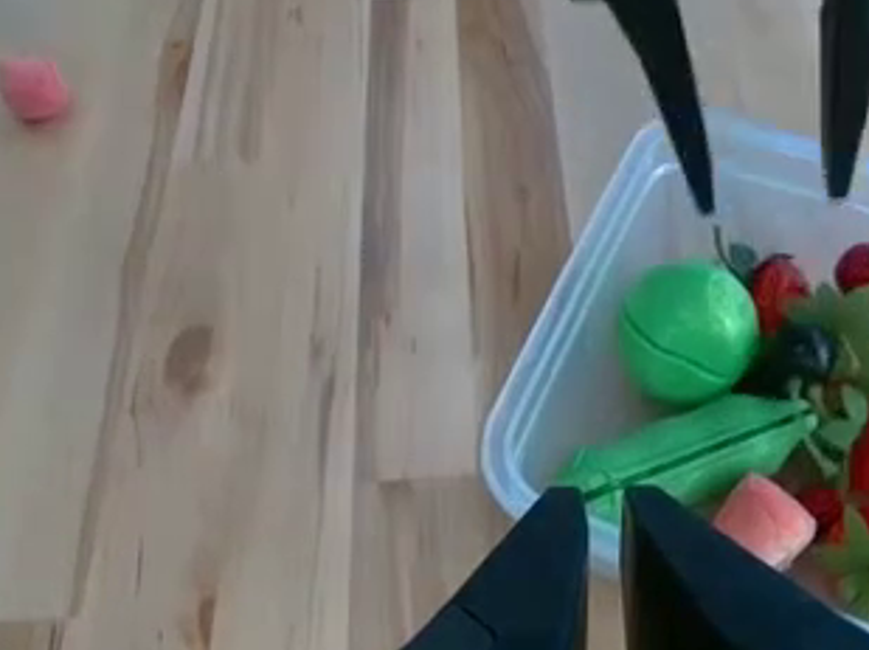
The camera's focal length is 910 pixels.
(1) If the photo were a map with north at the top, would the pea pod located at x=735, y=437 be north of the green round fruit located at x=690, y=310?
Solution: No
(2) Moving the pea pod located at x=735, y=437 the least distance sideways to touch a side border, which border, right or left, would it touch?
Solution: Right
